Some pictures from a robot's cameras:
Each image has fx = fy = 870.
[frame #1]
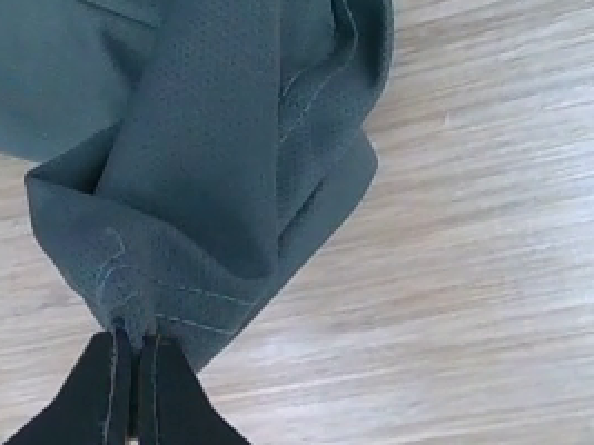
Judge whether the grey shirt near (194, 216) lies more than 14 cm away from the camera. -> Yes
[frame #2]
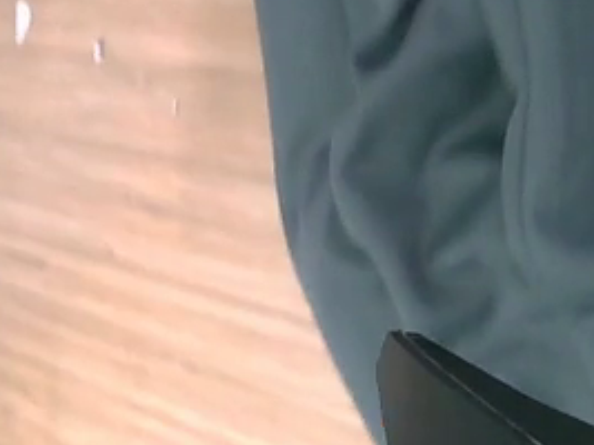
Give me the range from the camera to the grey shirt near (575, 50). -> Roughly 24.3 cm
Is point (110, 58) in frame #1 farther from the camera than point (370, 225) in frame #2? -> No
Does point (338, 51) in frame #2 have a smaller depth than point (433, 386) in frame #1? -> No
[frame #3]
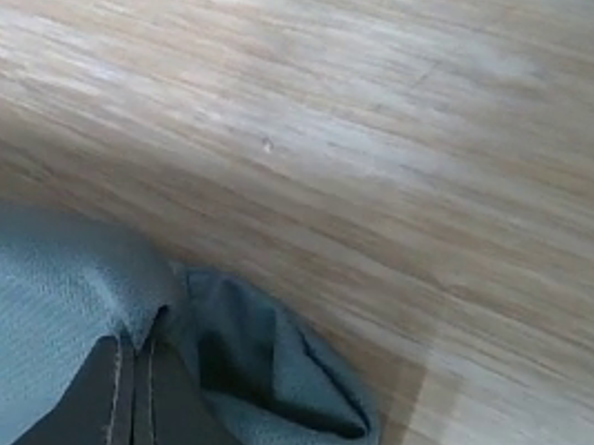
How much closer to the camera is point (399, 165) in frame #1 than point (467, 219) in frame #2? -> 4.0 cm
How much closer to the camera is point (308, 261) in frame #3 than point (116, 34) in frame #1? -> 7.3 cm
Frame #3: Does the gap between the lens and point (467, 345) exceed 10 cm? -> Yes
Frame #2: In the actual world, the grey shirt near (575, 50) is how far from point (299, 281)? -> Roughly 12.2 cm
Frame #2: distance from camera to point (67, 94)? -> Roughly 36.1 cm
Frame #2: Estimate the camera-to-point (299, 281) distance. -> Roughly 31.7 cm
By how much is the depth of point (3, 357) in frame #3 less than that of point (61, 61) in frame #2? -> 17.2 cm
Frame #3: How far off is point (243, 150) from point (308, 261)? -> Roughly 2.4 cm
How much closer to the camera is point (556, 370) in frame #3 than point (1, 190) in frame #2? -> 24.9 cm
